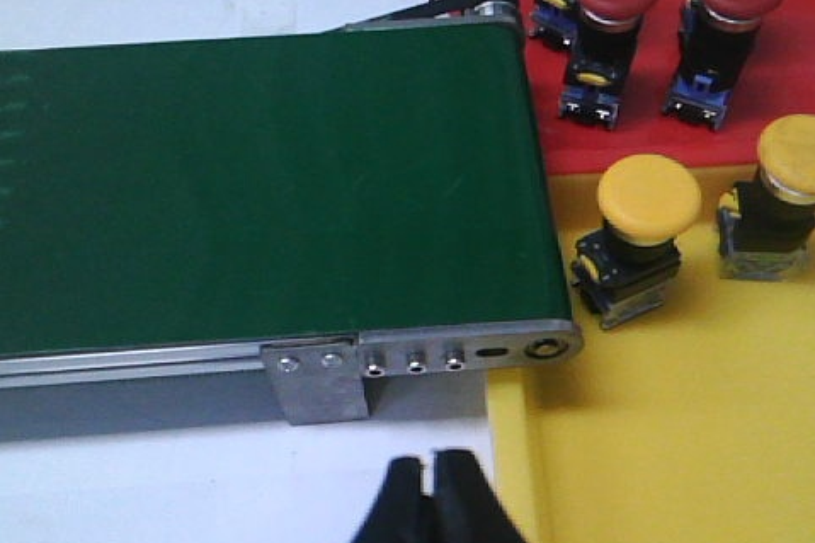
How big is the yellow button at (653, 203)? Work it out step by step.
Physical span ≈ 3.5 cm
Edges: (618, 162), (678, 231)
Apparent span = √((678 − 618)² + (231 − 162)²) = 91 px
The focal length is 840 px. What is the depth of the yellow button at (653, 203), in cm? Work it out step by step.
Depth = focal length × physical span / apparent span = 840 × 3.5 / 91 = 32.3 cm
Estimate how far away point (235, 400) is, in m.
0.356
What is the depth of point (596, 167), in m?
0.377
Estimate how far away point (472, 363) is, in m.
0.303
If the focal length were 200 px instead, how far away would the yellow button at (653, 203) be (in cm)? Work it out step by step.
Depth = focal length × physical span / apparent span = 200 × 3.5 / 91 = 7.7 cm
